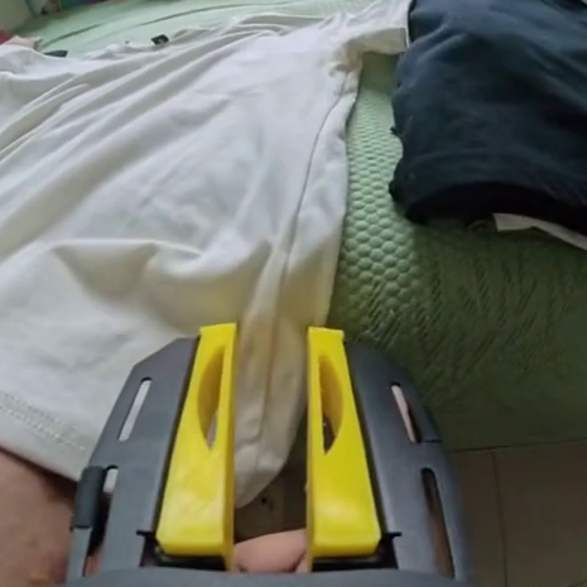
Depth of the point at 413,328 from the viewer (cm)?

20.5

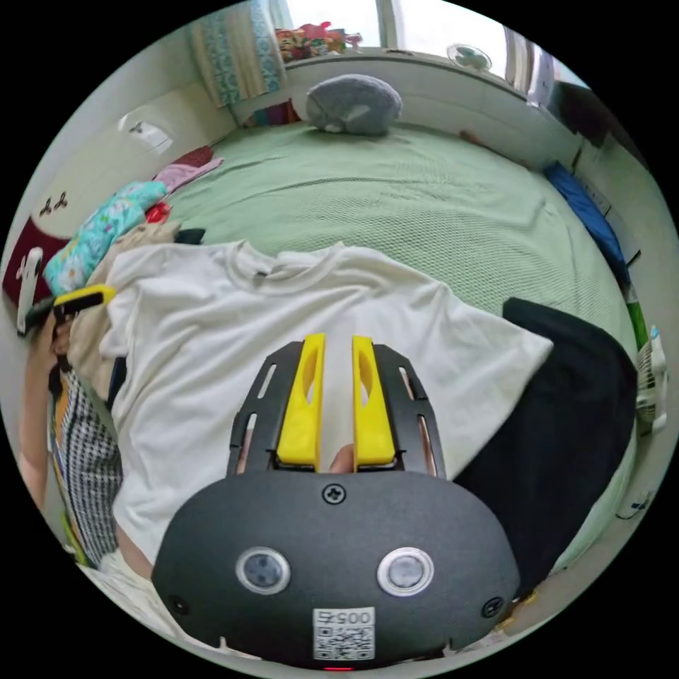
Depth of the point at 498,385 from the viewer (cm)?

17.1

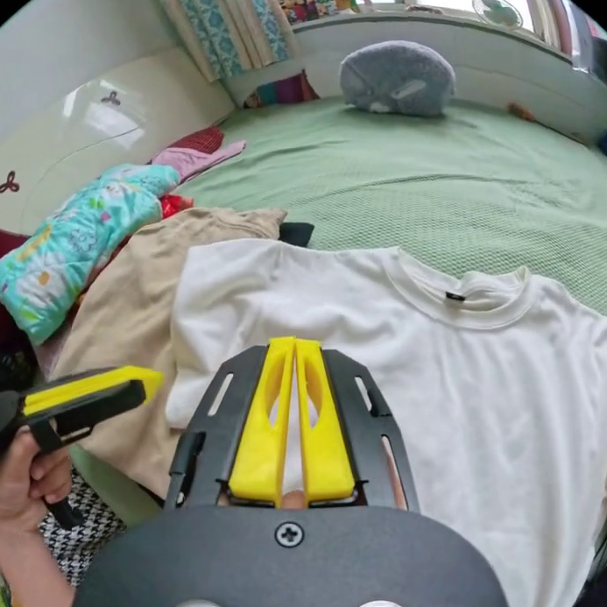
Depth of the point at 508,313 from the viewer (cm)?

26.4

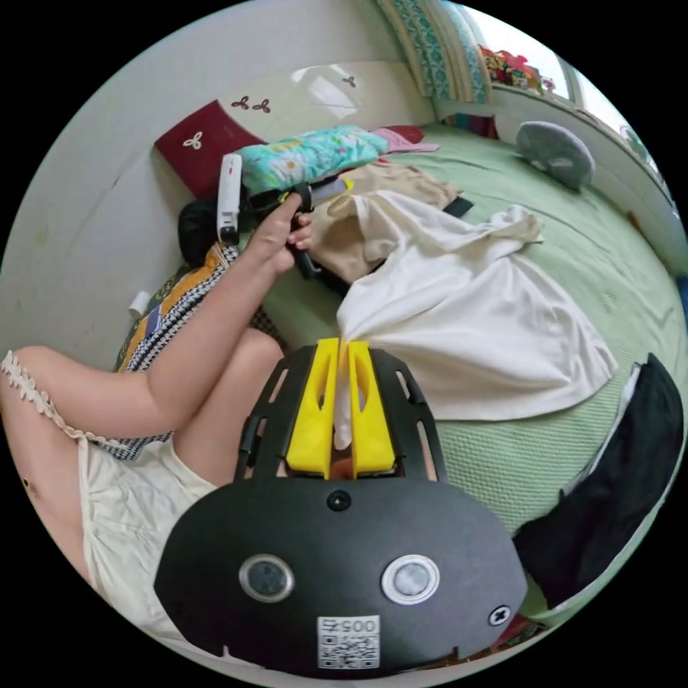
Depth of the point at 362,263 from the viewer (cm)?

37.3

